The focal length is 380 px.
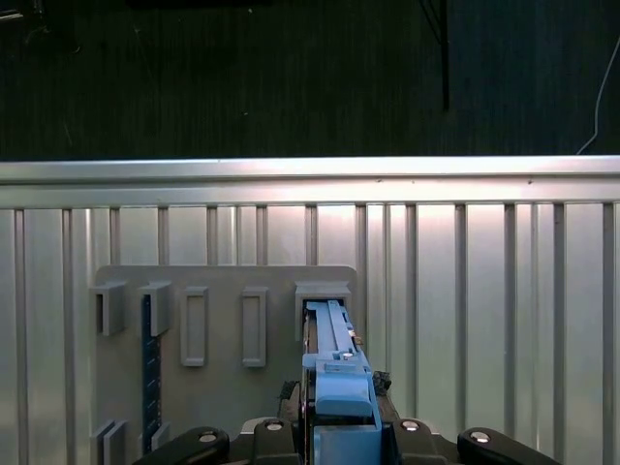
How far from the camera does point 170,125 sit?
1107mm

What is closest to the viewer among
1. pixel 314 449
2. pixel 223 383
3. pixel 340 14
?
pixel 314 449

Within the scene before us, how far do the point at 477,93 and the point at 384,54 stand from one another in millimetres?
294

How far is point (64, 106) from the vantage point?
1.11 metres

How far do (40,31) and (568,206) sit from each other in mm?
1400

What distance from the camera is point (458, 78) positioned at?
1.11 m

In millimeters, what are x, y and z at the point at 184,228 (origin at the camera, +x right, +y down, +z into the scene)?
(-100, -7, 306)

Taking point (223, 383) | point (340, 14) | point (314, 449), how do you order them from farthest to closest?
1. point (340, 14)
2. point (223, 383)
3. point (314, 449)

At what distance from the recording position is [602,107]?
111.9 cm

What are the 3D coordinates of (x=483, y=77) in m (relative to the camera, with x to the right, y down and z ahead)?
(0.508, -0.468, 1.111)

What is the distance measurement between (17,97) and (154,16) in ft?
1.54

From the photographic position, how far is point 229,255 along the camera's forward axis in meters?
0.30

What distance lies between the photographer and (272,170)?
30.4 centimetres

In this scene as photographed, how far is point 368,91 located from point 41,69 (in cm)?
96.2

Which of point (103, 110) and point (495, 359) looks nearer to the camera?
point (495, 359)

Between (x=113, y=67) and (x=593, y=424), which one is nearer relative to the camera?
(x=593, y=424)

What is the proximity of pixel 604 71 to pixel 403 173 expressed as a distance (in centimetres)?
122.2

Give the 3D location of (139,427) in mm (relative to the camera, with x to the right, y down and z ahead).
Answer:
(-135, 151, 300)

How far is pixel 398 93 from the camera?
110.4 cm

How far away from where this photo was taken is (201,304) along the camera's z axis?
29.2 centimetres

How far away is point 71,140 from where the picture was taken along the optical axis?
3.663ft

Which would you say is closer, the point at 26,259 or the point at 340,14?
the point at 26,259

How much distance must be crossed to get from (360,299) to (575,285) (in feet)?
0.57
